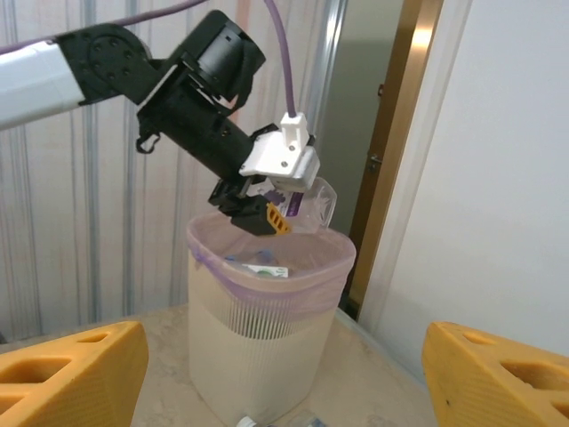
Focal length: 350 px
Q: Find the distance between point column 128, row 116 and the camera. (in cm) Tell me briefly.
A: In this image, the depth of point column 128, row 116 is roughly 71.5 centimetres.
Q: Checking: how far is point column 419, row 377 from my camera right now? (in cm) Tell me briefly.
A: The distance from the camera to point column 419, row 377 is 80.2 centimetres.
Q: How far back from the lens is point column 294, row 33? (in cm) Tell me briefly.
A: From the viewpoint of this photo, point column 294, row 33 is 85.2 centimetres away.
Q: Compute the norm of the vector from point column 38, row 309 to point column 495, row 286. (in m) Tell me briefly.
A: Measured point to point, point column 38, row 309 and point column 495, row 286 are 0.945 metres apart.
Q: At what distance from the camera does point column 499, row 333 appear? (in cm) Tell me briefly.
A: The camera sees point column 499, row 333 at a depth of 67.5 centimetres.
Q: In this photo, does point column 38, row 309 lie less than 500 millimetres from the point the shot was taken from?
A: no
